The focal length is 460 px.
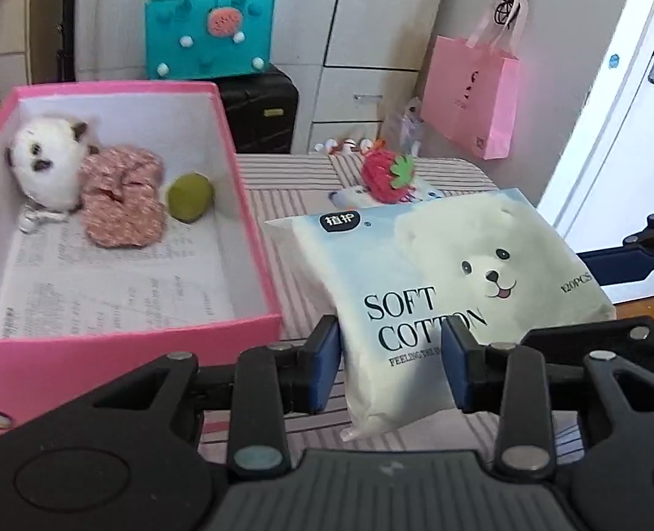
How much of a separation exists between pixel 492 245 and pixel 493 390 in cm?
11.2

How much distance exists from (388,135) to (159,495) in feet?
4.796

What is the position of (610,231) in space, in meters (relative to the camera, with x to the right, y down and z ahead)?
(0.800, -0.084, 1.115)

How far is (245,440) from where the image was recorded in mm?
70

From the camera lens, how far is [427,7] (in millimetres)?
1197

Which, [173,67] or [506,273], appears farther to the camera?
[173,67]

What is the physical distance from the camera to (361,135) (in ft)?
4.790

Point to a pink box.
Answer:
(81, 332)

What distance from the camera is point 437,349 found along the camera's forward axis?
0.526 feet

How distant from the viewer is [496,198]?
0.216m

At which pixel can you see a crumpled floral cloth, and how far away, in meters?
[124, 201], 0.373 meters

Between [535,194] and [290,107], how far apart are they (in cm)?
62.5

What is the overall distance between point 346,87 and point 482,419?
1.198 metres

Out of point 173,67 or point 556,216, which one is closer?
point 173,67

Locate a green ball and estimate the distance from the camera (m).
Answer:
[191,205], 0.396 m

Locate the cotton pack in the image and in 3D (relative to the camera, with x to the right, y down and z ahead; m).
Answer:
[436, 296], at (0.043, 0.012, 0.176)

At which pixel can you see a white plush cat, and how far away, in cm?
(47, 161), 32.0 cm

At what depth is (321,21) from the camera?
1126 millimetres

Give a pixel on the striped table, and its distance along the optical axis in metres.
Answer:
[289,186], 0.487 metres

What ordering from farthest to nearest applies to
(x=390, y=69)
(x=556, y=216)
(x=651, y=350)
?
(x=390, y=69)
(x=556, y=216)
(x=651, y=350)

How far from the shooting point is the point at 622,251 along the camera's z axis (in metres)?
0.183

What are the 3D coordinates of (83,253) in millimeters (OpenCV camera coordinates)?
(-209, -5, 351)

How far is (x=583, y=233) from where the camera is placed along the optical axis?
42.84 inches
